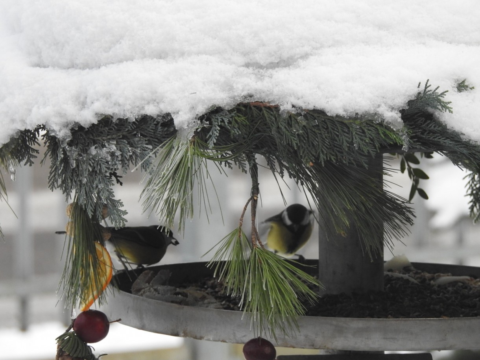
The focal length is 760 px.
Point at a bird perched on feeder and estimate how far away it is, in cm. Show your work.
Pixel: (137, 243)
Edges: (56, 233), (177, 244)
Size in pixels = √((177 - 56)² + (244 - 233)²) = 121 px
Actual size ≈ 15.0 cm
Depth = focal length · actual size / size in pixels = 760 · 15.0 / 121 = 94.2 cm
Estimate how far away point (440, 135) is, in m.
0.654
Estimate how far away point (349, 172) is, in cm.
69.7
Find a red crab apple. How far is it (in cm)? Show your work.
Pixel: (91, 325)
Edges: (73, 327), (109, 325)
Size in pixels = √((109 - 73)² + (327 - 325)²) = 36 px
Actual size ≈ 3.5 cm
Depth = focal length · actual size / size in pixels = 760 · 3.5 / 36 = 73.9 cm
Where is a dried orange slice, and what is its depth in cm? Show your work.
Pixel: (98, 276)
Edges: (87, 309), (106, 249)
Size in pixels = √((106 - 87)² + (309 - 249)²) = 63 px
Actual size ≈ 6.2 cm
Depth = focal length · actual size / size in pixels = 760 · 6.2 / 63 = 74.8 cm
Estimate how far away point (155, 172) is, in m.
0.644
